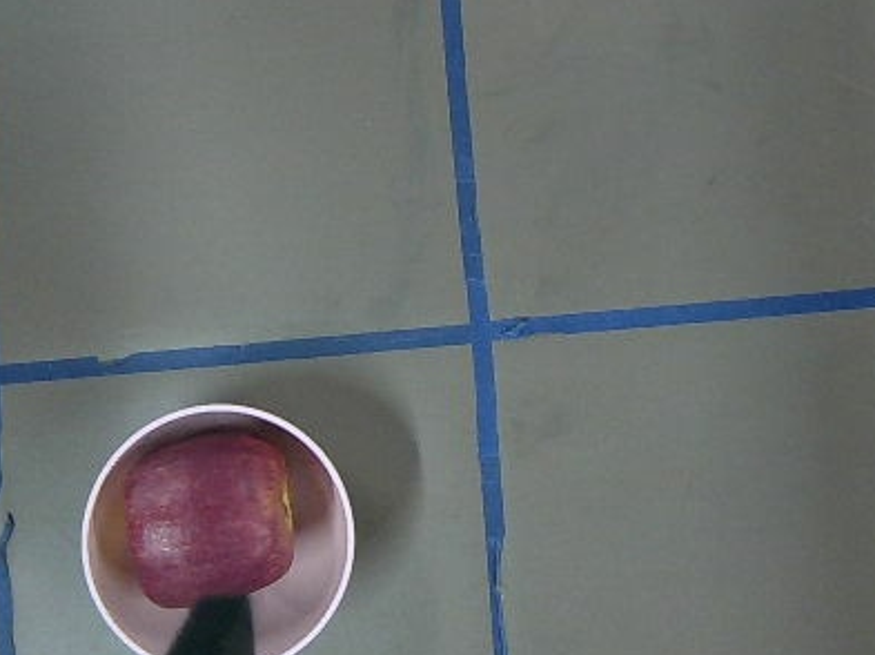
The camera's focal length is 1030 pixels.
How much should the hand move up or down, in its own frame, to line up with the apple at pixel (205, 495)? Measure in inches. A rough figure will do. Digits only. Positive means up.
-3
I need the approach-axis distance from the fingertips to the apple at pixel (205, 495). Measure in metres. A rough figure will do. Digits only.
0.29
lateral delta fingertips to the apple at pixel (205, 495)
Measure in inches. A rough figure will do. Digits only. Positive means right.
-5
